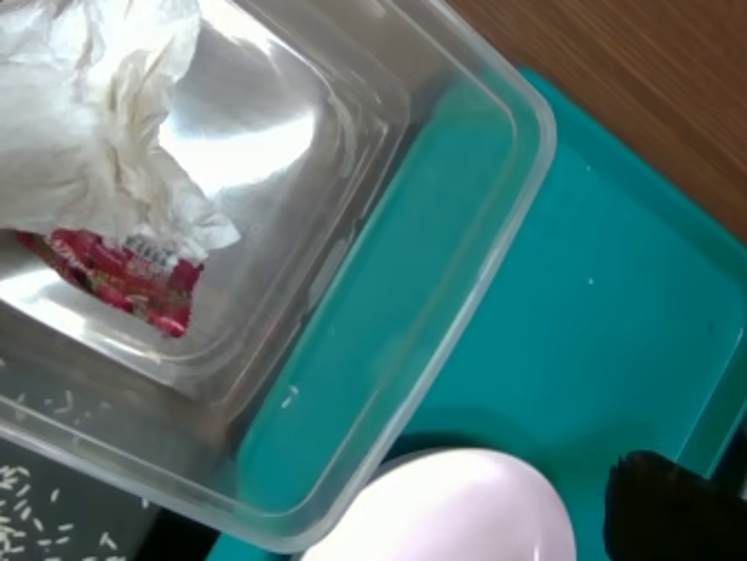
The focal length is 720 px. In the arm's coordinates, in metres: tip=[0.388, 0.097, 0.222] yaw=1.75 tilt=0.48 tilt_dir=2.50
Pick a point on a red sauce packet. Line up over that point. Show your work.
Red sauce packet: at (134, 276)
Going straight down, the gripper lands at: (88, 249)
Error right in the image: about 0.017 m
Error up in the image: about -0.011 m
Image right, in the arm's axes = (cos(yaw), sin(yaw)) = (cos(1.75), sin(1.75)) = (-0.178, 0.984)
Image up, in the arm's axes = (-sin(yaw), cos(yaw)) = (-0.984, -0.178)
Move = error right * image right + error up * image up = 0.017 * (-0.178, 0.984) + (-0.011) * (-0.984, -0.178) = (0.008, 0.019) m
Target = tip + move = (0.388, 0.097) + (0.008, 0.019) = (0.396, 0.116) m
Distance to move = sqrt(0.008^2 + 0.019^2) = 0.021 m
Lined up already (within 0.02 m)? 0.021 >= 0.02, so no
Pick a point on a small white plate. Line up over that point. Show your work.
Small white plate: at (448, 546)
Going straight down, the gripper lands at: (88, 249)
Error right in the image: about 0.197 m
Error up in the image: about -0.185 m
Image right, in the arm's axes = (cos(yaw), sin(yaw)) = (cos(1.75), sin(1.75)) = (-0.178, 0.984)
Image up, in the arm's axes = (-sin(yaw), cos(yaw)) = (-0.984, -0.178)
Move = error right * image right + error up * image up = 0.197 * (-0.178, 0.984) + (-0.185) * (-0.984, -0.178) = (0.147, 0.227) m
Target = tip + move = (0.388, 0.097) + (0.147, 0.227) = (0.535, 0.324) m
Distance to move = sqrt(0.147^2 + 0.227^2) = 0.270 m
Lined up already (within 0.02 m)? 0.270 >= 0.02, so no
